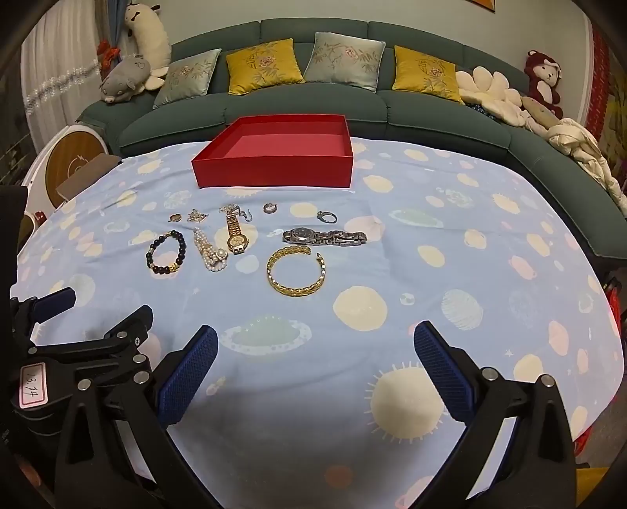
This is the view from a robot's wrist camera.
Quick one: depth of the point at (274,85)? The point at (274,85) appears at a camera distance of 1056 mm.
Estimate the distance from the camera to the point at (426,216). The camera sees the point at (426,216) at a depth of 293 mm.
How far is the point at (500,233) from me, looking through this camera? The depth of the point at (500,233) is 273 mm.
Find the depth of the point at (404,76). In this image, the depth of the point at (404,76) is roughly 1005 mm.
